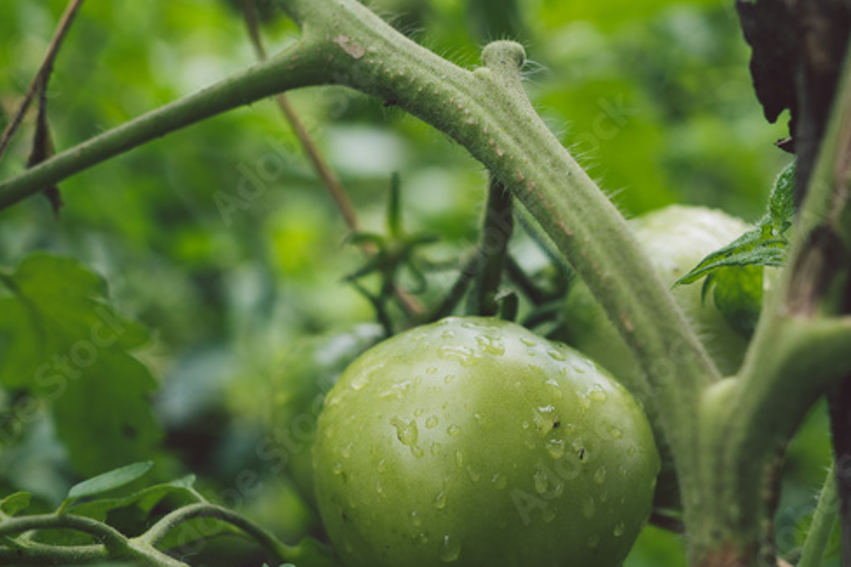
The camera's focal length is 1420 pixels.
1. What's the length of the vector from the surface at x=735, y=286 to the green tomato at x=483, y=470, in millimeters? Just the number.
77
2. how far away is the green tomato at x=483, y=470 from the camera in this shot
(in millimeters) Just the number.
290
3. Measure the surface at x=564, y=403 to the surface at x=490, y=442, straight line. (in millimeters) Just the number.
19
4. The surface at x=735, y=286 — depth, in millimeters? Just the number.
320
5. distance camera the surface at x=565, y=531
(in millimeters) Just the number.
296
6. Find the distance between the surface at x=564, y=403 and the camera. (in millimeters) Just the number.
298
